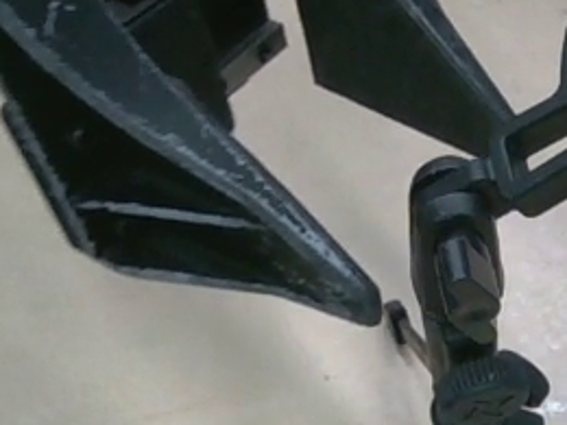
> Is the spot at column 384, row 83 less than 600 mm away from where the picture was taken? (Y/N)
Y
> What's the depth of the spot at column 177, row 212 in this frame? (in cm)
23.6 cm
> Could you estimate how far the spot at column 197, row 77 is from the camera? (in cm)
26.5 cm
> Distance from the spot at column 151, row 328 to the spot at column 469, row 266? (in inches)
10.5 in
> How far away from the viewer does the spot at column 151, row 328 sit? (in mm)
433 mm
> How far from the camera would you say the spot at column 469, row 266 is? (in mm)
187 mm
